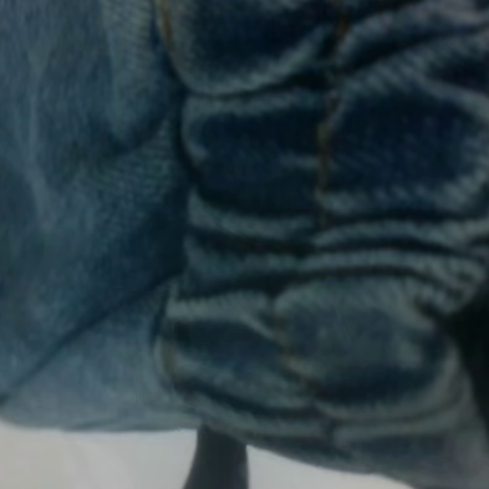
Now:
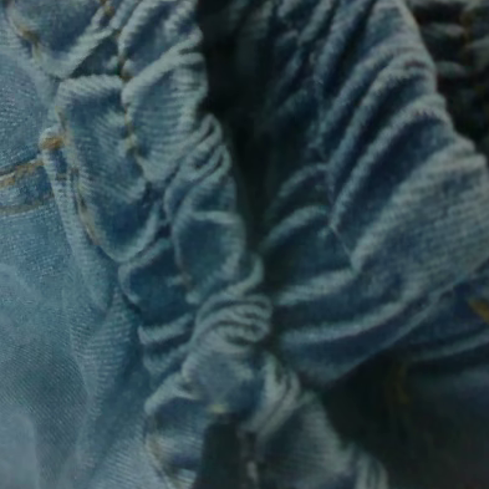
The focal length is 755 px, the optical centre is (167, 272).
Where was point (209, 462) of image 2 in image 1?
on the gripper
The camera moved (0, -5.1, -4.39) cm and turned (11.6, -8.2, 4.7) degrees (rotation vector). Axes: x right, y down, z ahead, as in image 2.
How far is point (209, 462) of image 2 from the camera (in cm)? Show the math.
Match in image 1: it moves with the camera, so can't triangulate
Estimated depth: about 11.1 cm
